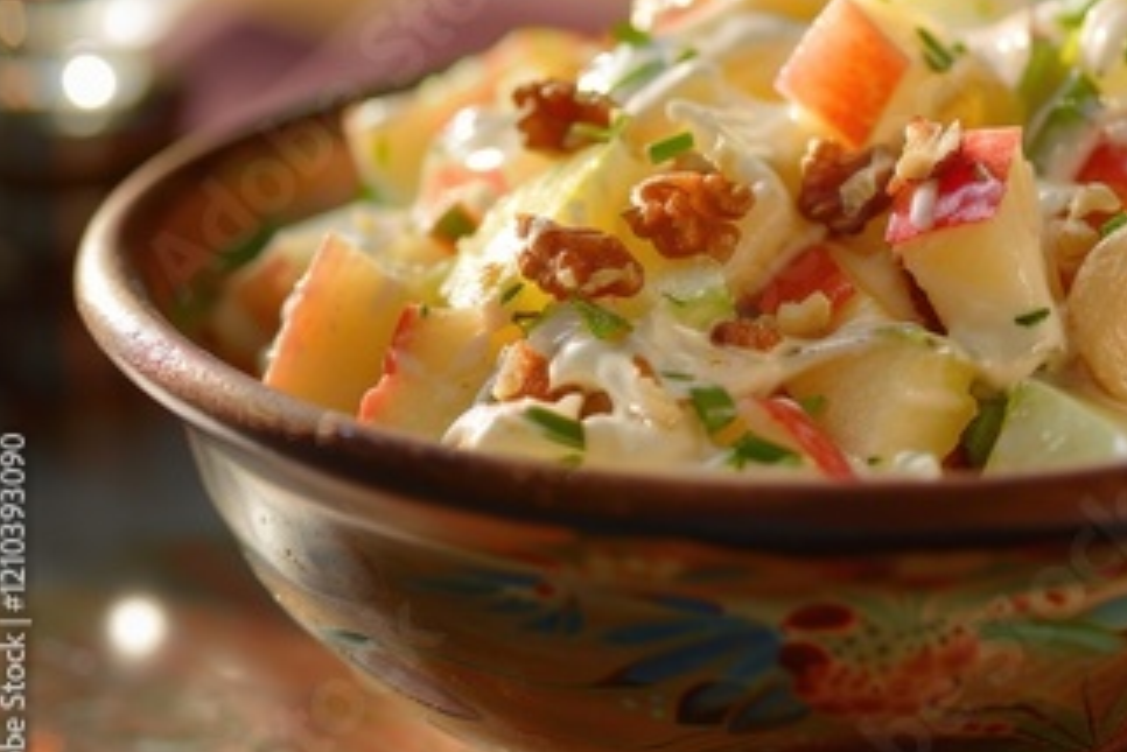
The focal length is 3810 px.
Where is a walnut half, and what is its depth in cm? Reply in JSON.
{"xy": [575, 260], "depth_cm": 42.2}
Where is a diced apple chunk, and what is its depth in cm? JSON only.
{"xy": [981, 253], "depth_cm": 42.1}
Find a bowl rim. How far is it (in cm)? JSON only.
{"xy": [894, 498], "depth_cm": 37.4}
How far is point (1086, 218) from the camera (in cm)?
43.9
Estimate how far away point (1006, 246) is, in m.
0.422
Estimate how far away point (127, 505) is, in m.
0.544
